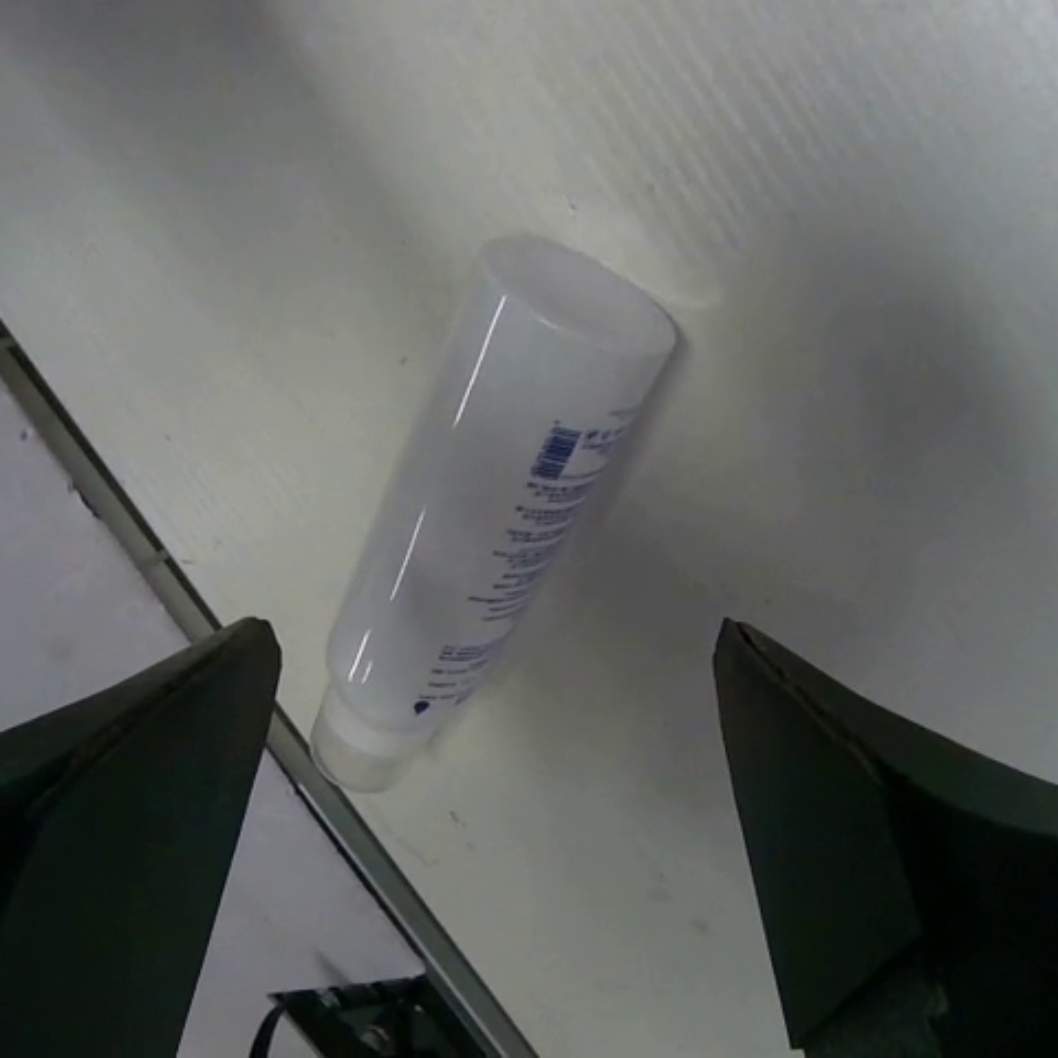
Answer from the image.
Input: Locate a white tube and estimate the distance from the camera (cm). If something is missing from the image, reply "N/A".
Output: 499,497, 19.0 centimeters
